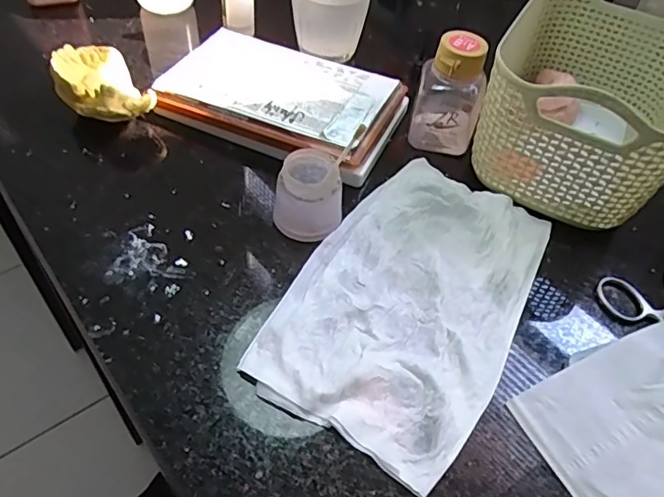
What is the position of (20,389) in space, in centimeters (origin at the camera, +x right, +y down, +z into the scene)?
(-57.0, 25.9, 97.3)

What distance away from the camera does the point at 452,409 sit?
0.799 feet

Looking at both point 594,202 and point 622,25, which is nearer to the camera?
point 594,202

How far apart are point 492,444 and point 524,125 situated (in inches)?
6.53

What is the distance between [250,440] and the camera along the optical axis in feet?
0.75

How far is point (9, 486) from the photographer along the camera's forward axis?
96.3 centimetres

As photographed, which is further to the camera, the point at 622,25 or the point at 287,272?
the point at 622,25

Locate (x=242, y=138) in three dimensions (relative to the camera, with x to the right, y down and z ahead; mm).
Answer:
(-58, -71, 343)

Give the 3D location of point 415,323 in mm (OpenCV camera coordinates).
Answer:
(43, 38, 273)

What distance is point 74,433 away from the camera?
3.316 feet

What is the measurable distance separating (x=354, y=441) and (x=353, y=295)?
7.7cm

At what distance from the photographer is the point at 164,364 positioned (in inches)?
9.77

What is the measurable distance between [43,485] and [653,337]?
1086 millimetres

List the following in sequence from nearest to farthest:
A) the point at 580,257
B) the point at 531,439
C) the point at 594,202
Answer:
the point at 531,439, the point at 594,202, the point at 580,257

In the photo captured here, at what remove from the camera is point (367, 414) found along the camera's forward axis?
24.0 centimetres

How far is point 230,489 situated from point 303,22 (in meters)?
0.32

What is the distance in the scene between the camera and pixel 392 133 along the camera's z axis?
0.37 m

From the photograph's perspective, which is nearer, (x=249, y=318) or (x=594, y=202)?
(x=249, y=318)

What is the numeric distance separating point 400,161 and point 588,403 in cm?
18.2

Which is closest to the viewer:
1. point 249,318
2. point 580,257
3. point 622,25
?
point 249,318

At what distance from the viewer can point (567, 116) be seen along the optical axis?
37.4 centimetres

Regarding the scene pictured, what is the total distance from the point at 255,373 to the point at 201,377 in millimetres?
26

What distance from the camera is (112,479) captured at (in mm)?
1050
